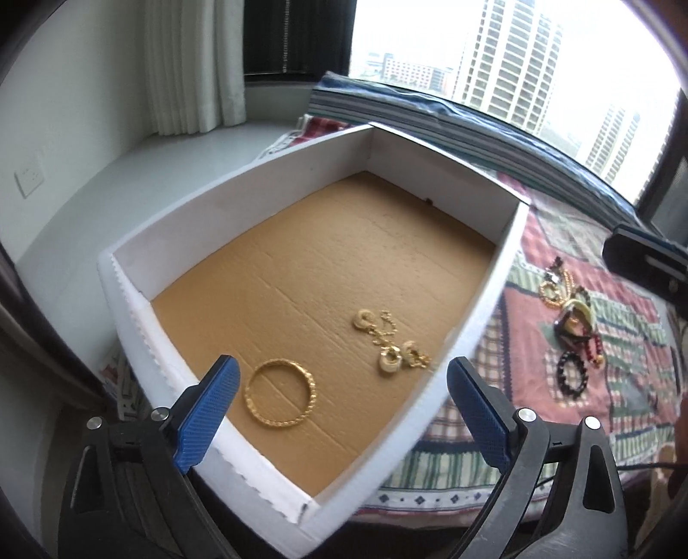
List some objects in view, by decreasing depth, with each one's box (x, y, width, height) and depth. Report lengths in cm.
gold chain jewelry: [538, 257, 38, 53]; 36.1 cm
gold chain jewelry: [353, 309, 78, 64]; 26.3 cm
white cardboard box: [98, 124, 431, 434]; 23.3 cm

